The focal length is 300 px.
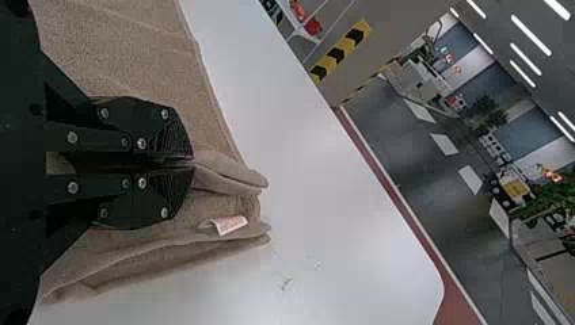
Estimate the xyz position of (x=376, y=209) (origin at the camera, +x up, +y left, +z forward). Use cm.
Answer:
(-7.5, -13.2, 45.9)

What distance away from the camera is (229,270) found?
22.5 cm

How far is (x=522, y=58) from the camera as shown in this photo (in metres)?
7.69

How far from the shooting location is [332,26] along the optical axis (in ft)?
7.10

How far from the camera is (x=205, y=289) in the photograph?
0.666 ft

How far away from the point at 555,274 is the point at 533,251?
58.6 centimetres

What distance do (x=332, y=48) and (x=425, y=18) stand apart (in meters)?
0.85

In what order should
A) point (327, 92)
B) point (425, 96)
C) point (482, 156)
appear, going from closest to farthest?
point (327, 92)
point (425, 96)
point (482, 156)

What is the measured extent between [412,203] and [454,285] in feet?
2.74

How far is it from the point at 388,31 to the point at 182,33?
2.34 m

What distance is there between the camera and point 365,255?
0.36 m

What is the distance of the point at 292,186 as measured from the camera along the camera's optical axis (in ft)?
1.13

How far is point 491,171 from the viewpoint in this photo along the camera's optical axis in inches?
352.81

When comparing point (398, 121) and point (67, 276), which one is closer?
point (67, 276)

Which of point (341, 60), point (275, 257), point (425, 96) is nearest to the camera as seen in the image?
point (275, 257)

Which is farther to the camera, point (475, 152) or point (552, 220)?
point (475, 152)

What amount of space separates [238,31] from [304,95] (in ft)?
0.51

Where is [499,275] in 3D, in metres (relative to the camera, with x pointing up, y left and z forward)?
(-1.435, -2.603, 3.652)

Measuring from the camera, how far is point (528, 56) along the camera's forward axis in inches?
289.31

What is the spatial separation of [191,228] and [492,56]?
11.25m

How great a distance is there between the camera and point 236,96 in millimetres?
373

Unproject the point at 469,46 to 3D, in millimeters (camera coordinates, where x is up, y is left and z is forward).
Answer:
(3605, -5591, 9168)
